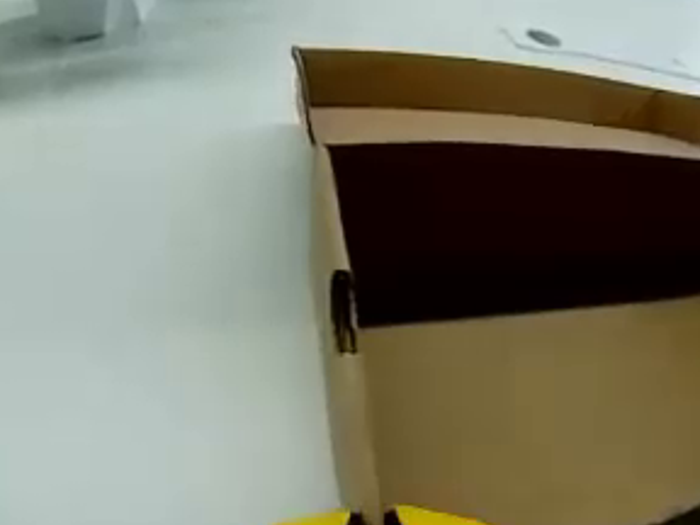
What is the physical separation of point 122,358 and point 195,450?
0.199 feet

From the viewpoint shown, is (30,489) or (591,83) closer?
(30,489)

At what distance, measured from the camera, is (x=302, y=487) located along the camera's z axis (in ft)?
0.643

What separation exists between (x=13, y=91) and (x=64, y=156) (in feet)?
0.498

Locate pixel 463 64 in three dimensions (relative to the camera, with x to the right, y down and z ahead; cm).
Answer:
(7.7, -13.9, 33.3)

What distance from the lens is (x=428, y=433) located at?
8.06 inches

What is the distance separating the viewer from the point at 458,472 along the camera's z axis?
193mm

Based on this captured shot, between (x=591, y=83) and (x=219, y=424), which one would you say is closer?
(x=219, y=424)

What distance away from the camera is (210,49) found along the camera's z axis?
0.429 meters

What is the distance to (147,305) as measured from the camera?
0.813ft

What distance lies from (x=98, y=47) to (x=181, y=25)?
88mm

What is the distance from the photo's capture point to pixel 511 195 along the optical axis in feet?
0.694

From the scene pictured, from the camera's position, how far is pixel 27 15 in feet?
1.673

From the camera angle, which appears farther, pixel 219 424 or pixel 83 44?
pixel 83 44

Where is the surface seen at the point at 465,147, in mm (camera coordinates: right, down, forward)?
(45, -45, 193)

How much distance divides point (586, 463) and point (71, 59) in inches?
20.67

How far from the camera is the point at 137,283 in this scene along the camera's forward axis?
25.7 centimetres

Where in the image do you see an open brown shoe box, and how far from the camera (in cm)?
[603, 411], 21.4 cm
